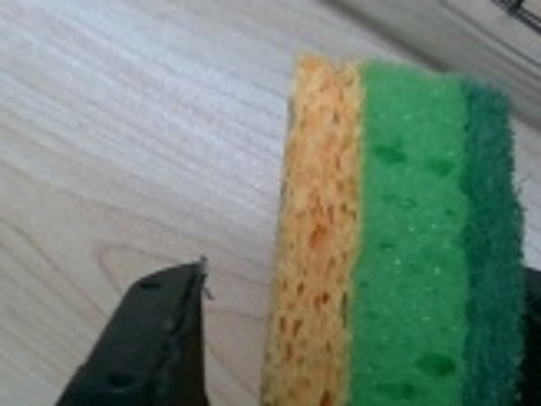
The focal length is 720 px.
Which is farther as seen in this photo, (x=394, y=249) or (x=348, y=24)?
(x=348, y=24)

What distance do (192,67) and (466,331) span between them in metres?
0.125

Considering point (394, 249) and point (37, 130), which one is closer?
point (394, 249)

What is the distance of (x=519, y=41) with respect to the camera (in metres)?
0.183

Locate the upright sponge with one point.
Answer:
(384, 374)

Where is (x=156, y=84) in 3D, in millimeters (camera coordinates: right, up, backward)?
(-29, 30, -188)

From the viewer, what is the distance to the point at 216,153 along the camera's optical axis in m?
0.184

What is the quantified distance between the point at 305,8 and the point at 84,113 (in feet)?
0.205

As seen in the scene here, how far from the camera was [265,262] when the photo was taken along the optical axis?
0.584ft

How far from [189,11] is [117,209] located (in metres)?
0.054

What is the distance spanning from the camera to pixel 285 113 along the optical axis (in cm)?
18.4

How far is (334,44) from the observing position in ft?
0.610

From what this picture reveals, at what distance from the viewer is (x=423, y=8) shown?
0.610 feet

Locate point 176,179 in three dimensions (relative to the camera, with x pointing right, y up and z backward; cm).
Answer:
(-2.4, 0.5, -18.3)

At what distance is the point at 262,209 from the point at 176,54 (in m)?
0.046

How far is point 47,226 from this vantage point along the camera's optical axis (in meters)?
0.183

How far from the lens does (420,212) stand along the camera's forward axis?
3.25 inches

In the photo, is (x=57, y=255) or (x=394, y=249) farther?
(x=57, y=255)
